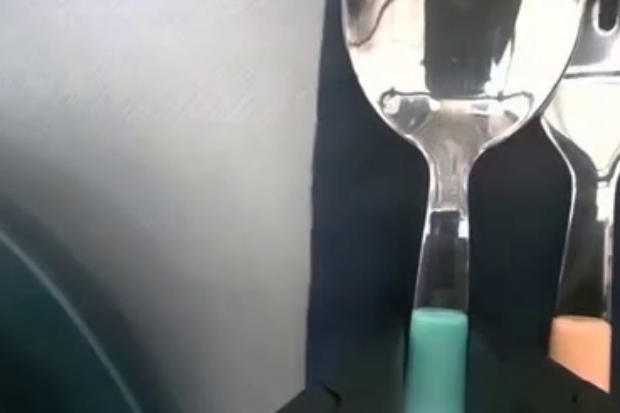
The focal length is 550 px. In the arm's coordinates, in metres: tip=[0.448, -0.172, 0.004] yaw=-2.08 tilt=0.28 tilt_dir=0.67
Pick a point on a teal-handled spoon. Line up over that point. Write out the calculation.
Teal-handled spoon: pixel (456, 34)
Where the gripper would land: (431, 331)
Error right in the picture ≈ 0.004 m
Error up in the picture ≈ 0.055 m
Picture right, in the arm's axes = (cos(yaw), sin(yaw)) = (cos(-2.08), sin(-2.08)) = (-0.487, -0.873)
Picture up, in the arm's axes = (-sin(yaw), cos(yaw)) = (0.873, -0.487)
Move = error right · picture right + error up · picture up = 0.004 · (-0.487, -0.873) + 0.055 · (0.873, -0.487) = (0.046, -0.030) m
Target = tip + move = (0.448, -0.172) + (0.046, -0.030) = (0.494, -0.202) m
Length of the move = √(0.046² + (-0.030)²) = 0.055 m
Lined up before moving (within 0.02 m)? 0.055 ≥ 0.02, so no
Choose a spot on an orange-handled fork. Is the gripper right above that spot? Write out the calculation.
Orange-handled fork: pixel (590, 135)
Where the gripper would land: (431, 331)
Error right in the picture ≈ 0.026 m
Error up in the picture ≈ 0.040 m
Picture right, in the arm's axes = (cos(yaw), sin(yaw)) = (cos(-2.08), sin(-2.08)) = (-0.487, -0.873)
Picture up, in the arm's axes = (-sin(yaw), cos(yaw)) = (0.873, -0.487)
Move = error right · picture right + error up · picture up = 0.026 · (-0.487, -0.873) + 0.040 · (0.873, -0.487) = (0.022, -0.042) m
Target = tip + move = (0.448, -0.172) + (0.022, -0.042) = (0.470, -0.214) m
Length of the move = √(0.022² + (-0.042)²) = 0.047 m
Lined up (within 0.02 m)? 0.047 ≥ 0.02, so no
